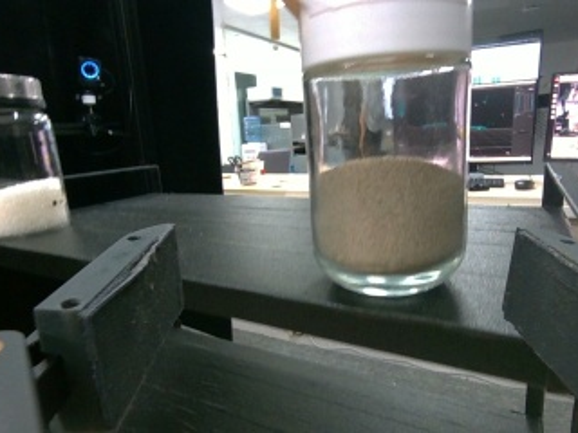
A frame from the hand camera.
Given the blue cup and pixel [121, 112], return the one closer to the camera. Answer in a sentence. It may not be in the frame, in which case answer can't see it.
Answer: can't see it
